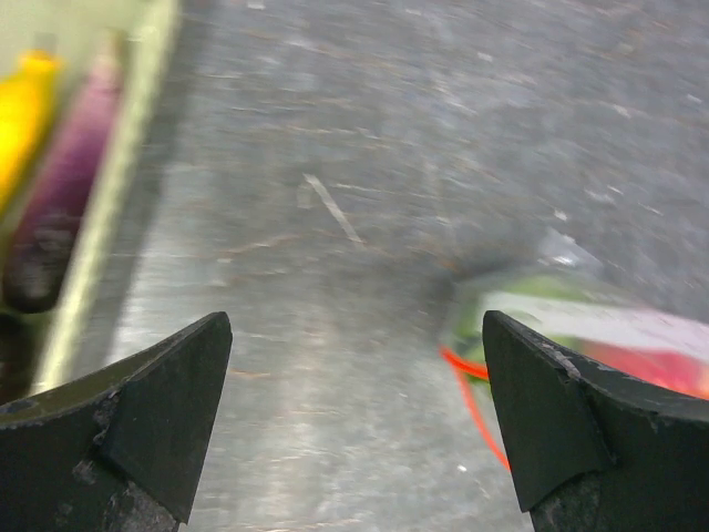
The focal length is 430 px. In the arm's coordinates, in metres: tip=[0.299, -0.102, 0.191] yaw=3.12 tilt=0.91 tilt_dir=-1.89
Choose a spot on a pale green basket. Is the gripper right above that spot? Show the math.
Pale green basket: pixel (78, 21)
Where the gripper would land: (272, 287)
Error right in the picture ≈ -0.117 m
Error up in the picture ≈ 0.167 m
Picture right, in the arm's axes = (cos(yaw), sin(yaw)) = (cos(3.12), sin(3.12)) = (-1.000, 0.022)
Picture up, in the arm's axes = (-sin(yaw), cos(yaw)) = (-0.022, -1.000)
Move = error right × picture right + error up × picture up = -0.117 × (-1.000, 0.022) + 0.167 × (-0.022, -1.000) = (0.113, -0.170) m
Target = tip + move = (0.299, -0.102) + (0.113, -0.170) = (0.412, -0.272) m
Length of the move = √(0.113² + (-0.170)²) = 0.204 m
Lined up (within 0.02 m)? 0.204 ≥ 0.02, so no
